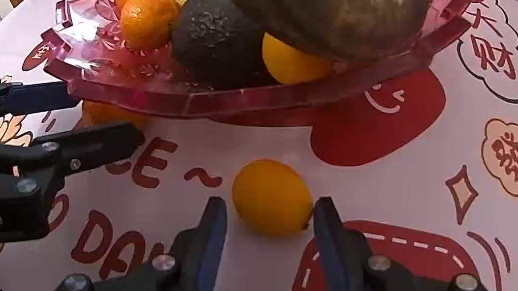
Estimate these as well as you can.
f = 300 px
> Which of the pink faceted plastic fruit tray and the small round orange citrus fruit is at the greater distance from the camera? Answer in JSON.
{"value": "small round orange citrus fruit"}
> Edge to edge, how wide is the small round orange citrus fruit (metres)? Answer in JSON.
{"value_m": 0.031}
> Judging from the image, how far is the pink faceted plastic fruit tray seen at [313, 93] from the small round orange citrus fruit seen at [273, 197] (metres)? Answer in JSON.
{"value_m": 0.049}
